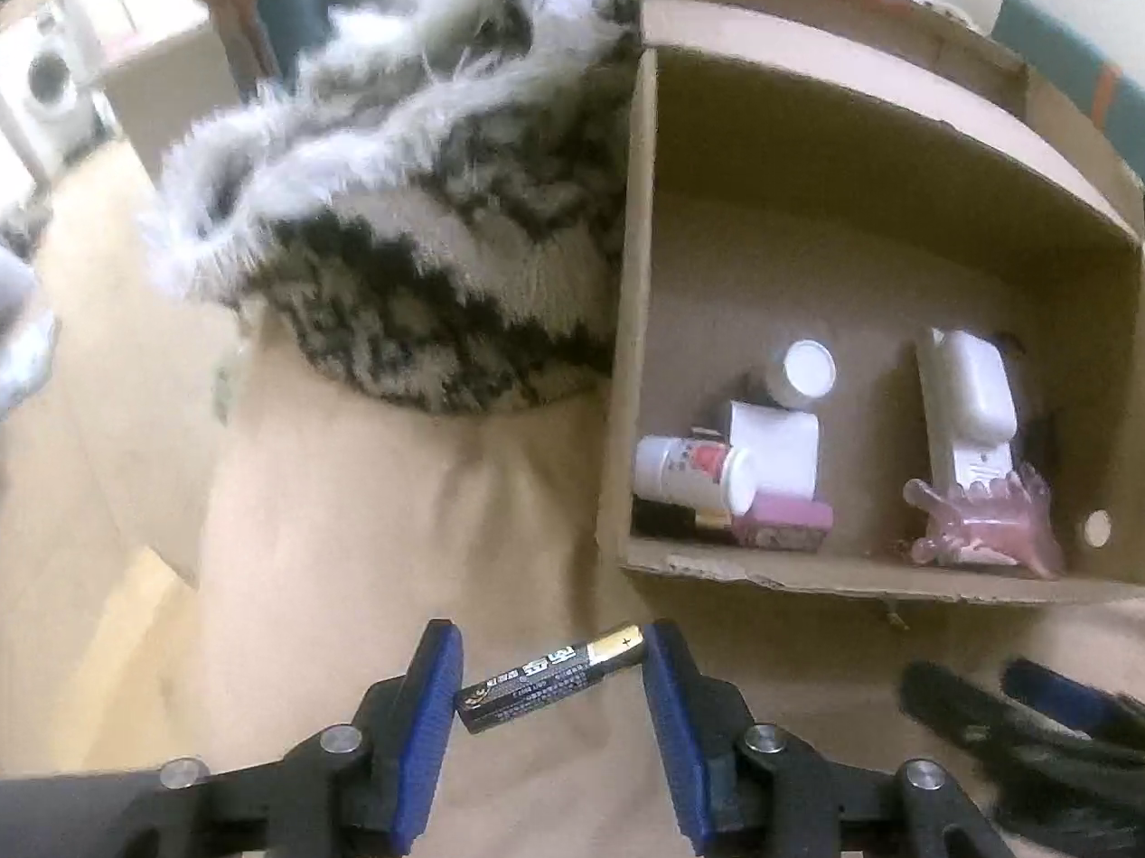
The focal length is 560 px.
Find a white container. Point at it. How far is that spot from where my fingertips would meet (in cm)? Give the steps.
Where the fingertips would meet: pixel (549, 631), depth ≈ 13.1 cm
White container: pixel (700, 473), depth ≈ 20.1 cm
Forward = object depth - fingertip depth = 20.1 - 13.1 = 7.0 cm
Right of the fingertips ≈ 5.6 cm
Down from the fingertips ≈ -4.0 cm
Straight-line distance = √(forward² + right² + down²) = √(7.0² + 5.6² + (-4.0)²) = 9.8 cm
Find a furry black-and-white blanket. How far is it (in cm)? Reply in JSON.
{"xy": [424, 204], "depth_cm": 21.6}
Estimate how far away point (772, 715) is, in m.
0.20
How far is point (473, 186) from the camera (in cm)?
21.0
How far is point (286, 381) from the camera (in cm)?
27.4
